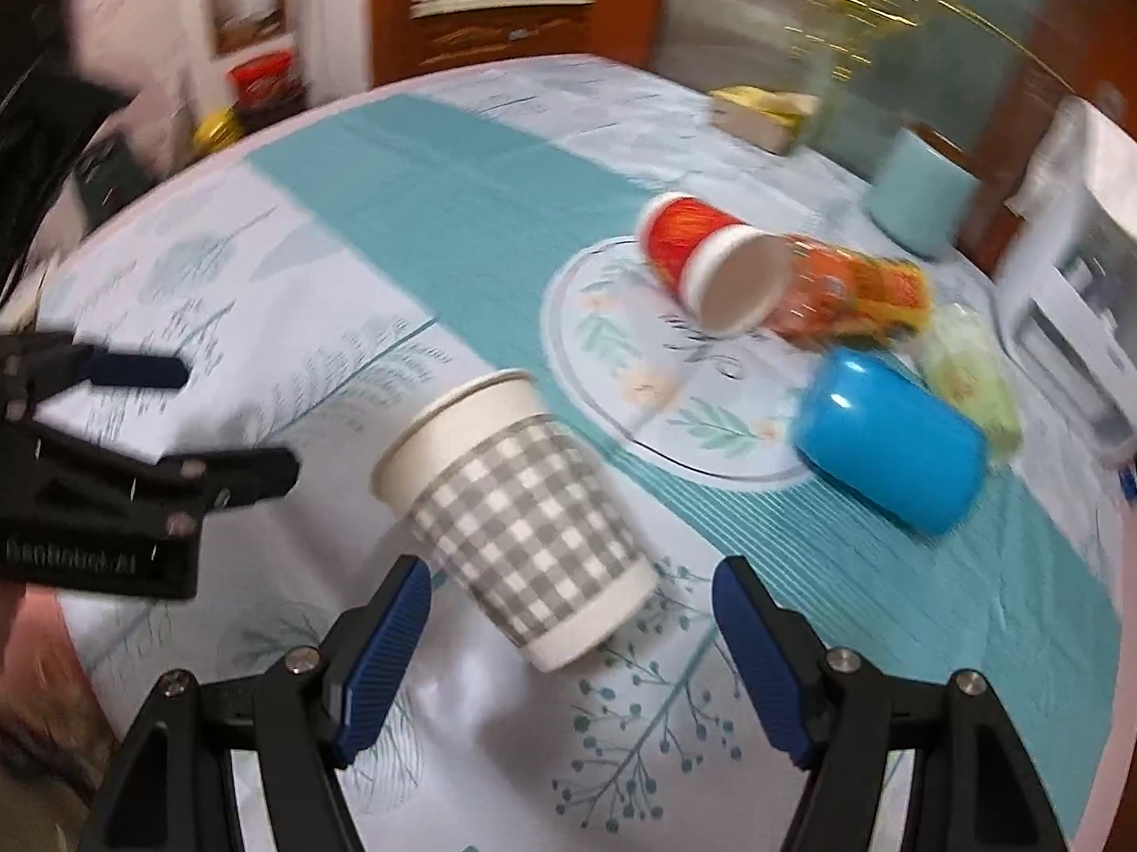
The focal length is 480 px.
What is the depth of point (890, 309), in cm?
25.9
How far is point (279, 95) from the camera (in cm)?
89.2
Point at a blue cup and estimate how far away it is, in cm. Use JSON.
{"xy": [918, 199], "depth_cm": 35.9}
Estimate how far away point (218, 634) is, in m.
0.15
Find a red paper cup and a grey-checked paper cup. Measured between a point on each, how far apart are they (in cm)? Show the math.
Red paper cup: at (720, 267), depth ≈ 22.9 cm
Grey-checked paper cup: at (506, 502), depth ≈ 13.6 cm
Gap across the image ≈ 14.2 cm
Depth gap = 22.9 - 13.6 = 9.3 cm
Straight-line distance = √(gap across the image² + depth gap²) = √(14.2² + 9.3²) = 17.0 cm
